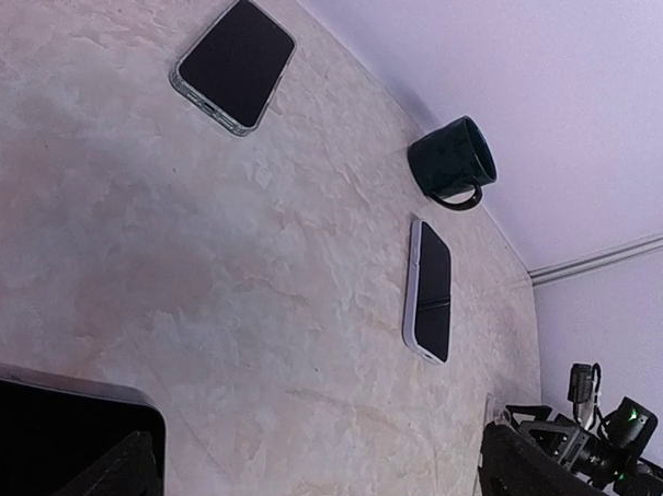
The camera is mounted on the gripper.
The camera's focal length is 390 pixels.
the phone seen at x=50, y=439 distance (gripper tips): 118 mm.
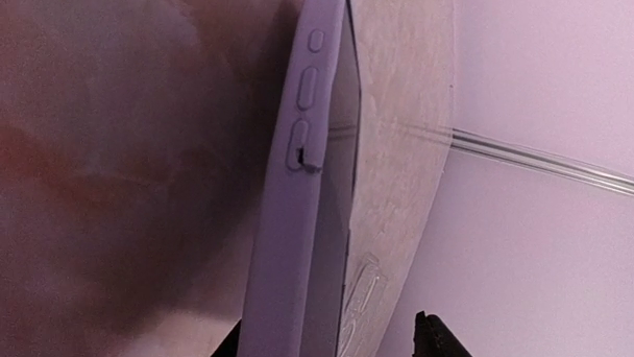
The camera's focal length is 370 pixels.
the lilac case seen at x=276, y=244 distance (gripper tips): 44 mm.
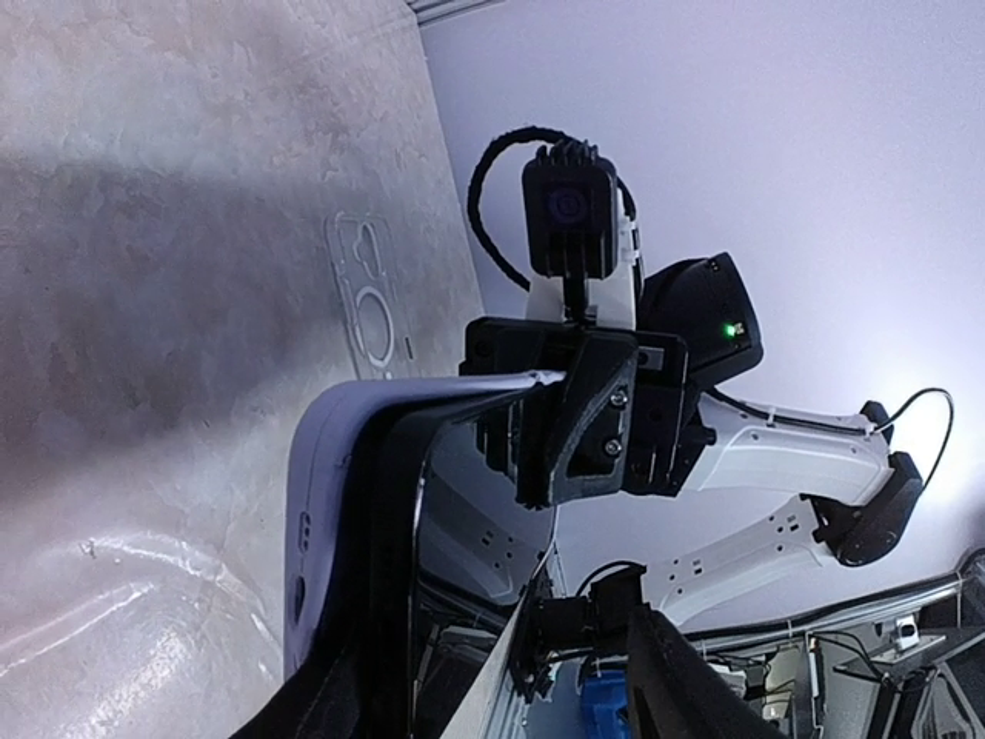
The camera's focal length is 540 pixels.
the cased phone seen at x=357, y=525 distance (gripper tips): 36 mm.
